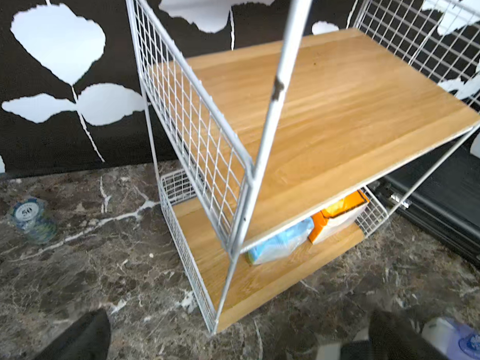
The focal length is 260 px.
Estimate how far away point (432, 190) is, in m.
0.46
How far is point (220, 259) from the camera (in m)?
0.39
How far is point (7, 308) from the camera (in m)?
0.33
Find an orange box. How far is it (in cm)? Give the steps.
Position in the image: (341, 213)
Opposite edges: (312, 231), (367, 198)
Span in the image = sqrt((367 - 312)^2 + (231 - 198)^2) = 64 px
Real span: about 9.6 cm
Depth = focal length * real span / span in the image = 260 * 9.6 / 64 = 39.0 cm
